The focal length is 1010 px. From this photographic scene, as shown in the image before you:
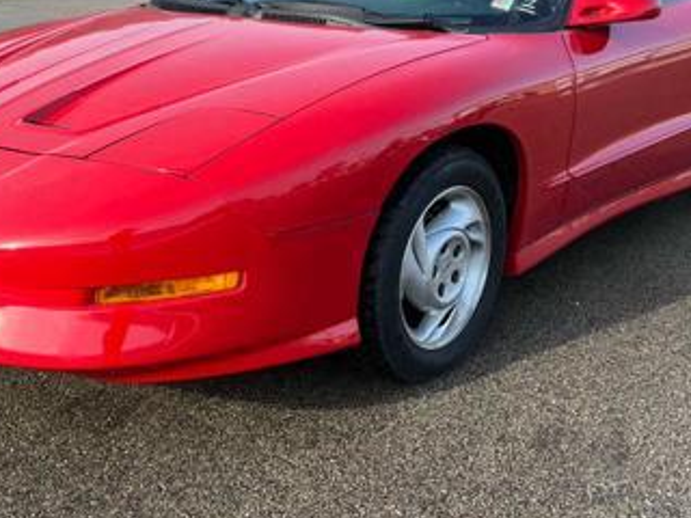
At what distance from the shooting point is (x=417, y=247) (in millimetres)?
2826

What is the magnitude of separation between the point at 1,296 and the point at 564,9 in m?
2.09

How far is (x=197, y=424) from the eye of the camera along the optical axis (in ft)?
8.95

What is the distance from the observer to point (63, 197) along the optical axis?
7.42 ft

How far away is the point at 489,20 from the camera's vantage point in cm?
323

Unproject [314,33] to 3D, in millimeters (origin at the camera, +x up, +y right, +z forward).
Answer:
(702, -97, 3092)

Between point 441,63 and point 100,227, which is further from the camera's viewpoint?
point 441,63

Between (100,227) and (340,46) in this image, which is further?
(340,46)

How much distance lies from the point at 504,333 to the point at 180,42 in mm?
1411

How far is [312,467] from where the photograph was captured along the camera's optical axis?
255 cm

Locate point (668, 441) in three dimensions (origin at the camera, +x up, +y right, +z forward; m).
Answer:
(-0.48, 0.85, 2.77)

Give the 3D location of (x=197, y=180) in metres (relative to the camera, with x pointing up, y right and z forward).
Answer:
(0.18, -0.34, 2.29)

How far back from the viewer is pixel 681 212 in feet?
15.7

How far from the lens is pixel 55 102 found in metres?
2.68

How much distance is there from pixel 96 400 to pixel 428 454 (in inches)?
36.5

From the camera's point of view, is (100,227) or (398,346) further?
(398,346)

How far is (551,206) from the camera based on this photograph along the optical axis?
10.9 ft

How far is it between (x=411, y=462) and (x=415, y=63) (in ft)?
3.58

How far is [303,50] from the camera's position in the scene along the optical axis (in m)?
2.91

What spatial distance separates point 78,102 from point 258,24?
31.0 inches

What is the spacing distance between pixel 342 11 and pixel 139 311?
4.72 ft
